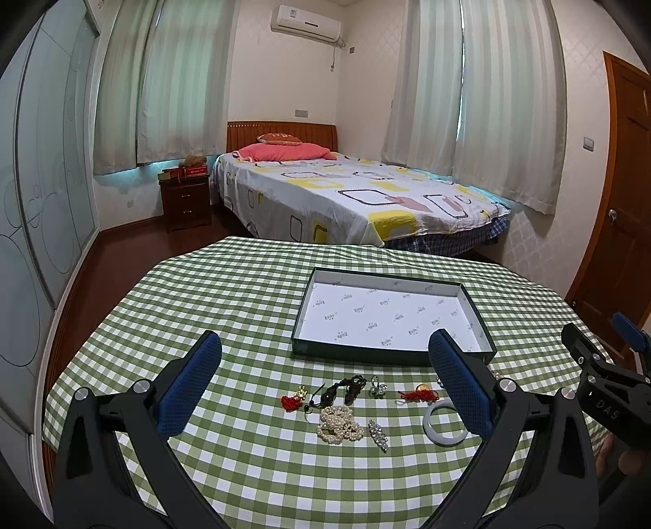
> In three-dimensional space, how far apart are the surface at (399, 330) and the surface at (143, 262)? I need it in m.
1.802 metres.
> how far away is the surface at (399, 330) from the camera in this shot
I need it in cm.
41.7 centimetres.
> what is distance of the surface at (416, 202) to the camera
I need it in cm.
105.3 centimetres.
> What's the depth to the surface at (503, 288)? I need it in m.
0.560 metres.
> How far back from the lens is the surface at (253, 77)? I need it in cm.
202.7 centimetres.
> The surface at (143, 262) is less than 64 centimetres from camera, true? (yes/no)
No.
